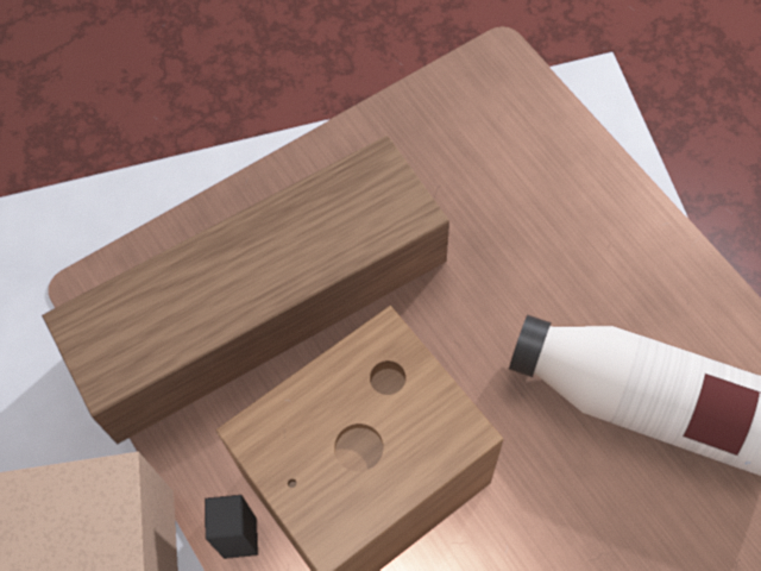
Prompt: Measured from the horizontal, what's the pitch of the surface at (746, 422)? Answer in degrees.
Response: 25

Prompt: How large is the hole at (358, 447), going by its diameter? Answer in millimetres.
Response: 22

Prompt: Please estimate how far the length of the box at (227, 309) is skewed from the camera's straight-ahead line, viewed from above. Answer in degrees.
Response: 62

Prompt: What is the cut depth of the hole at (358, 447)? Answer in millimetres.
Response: 7

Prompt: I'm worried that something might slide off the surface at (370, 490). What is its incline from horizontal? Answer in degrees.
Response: 0

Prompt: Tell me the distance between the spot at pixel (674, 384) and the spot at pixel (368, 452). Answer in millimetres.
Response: 153

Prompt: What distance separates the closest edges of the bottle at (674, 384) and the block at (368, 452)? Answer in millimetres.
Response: 41

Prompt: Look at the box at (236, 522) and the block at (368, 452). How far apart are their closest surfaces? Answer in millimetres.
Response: 6

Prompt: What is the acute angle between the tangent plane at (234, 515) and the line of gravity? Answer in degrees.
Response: 88

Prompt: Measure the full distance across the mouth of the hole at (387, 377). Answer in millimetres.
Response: 16

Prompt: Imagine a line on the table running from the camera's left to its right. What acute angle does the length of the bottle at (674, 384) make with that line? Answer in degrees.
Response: 21

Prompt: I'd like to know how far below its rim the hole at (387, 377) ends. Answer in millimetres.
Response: 11

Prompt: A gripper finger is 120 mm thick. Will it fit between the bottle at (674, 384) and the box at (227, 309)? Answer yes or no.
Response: no

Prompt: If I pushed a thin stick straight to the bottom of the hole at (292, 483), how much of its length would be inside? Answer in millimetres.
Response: 5

